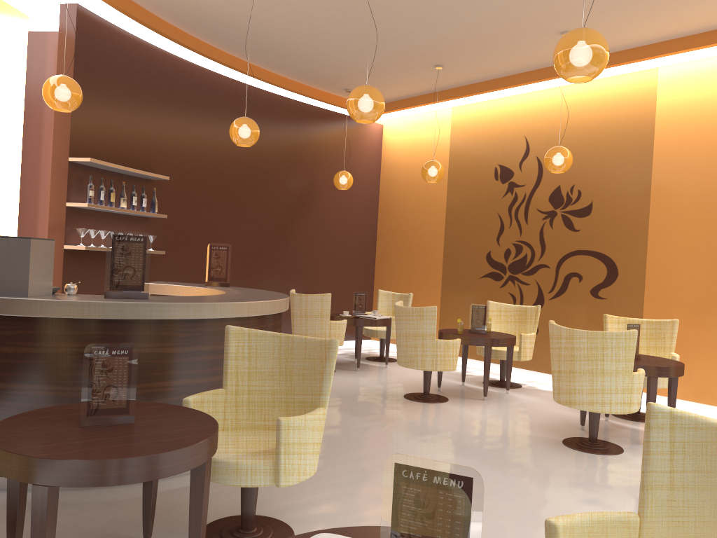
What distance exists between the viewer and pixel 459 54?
752 cm

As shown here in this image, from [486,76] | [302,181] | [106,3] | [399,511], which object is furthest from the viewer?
[302,181]

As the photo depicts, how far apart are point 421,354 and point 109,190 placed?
3688mm

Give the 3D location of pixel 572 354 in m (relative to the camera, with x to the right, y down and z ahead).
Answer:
(1.69, 0.67, 4.91)

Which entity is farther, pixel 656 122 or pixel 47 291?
pixel 656 122

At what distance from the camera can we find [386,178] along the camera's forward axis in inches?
415

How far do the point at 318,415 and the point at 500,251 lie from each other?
625 cm

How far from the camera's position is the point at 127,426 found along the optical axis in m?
2.55

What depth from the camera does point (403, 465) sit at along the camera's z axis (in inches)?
50.1

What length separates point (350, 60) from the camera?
8.00 metres

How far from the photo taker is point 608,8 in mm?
6007

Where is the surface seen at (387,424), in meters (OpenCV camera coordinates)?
(0.26, 1.37, 5.45)

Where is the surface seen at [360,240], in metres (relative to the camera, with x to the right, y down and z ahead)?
(0.04, -0.48, 10.44)

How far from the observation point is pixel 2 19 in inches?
243

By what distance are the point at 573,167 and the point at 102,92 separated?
567 centimetres

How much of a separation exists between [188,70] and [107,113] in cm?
151

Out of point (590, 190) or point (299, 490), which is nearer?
point (299, 490)

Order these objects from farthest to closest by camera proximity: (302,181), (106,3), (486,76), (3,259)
(302,181)
(486,76)
(106,3)
(3,259)

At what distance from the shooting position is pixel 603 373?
4.79 metres

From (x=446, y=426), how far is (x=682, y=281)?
3.41 meters

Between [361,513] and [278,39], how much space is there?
18.8ft

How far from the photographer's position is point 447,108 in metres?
9.60

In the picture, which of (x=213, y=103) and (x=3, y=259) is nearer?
(x=3, y=259)
